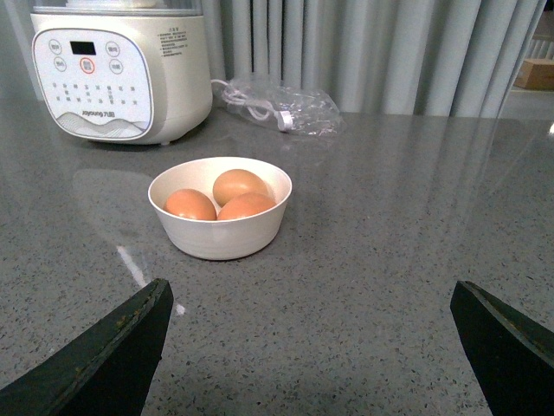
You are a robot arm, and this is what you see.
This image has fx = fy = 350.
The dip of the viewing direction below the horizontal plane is 30 deg.
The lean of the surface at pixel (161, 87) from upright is 2 deg.
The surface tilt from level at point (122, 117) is 89 deg.
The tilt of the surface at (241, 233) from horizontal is 76 deg.
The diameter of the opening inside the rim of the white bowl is 0.112 m.
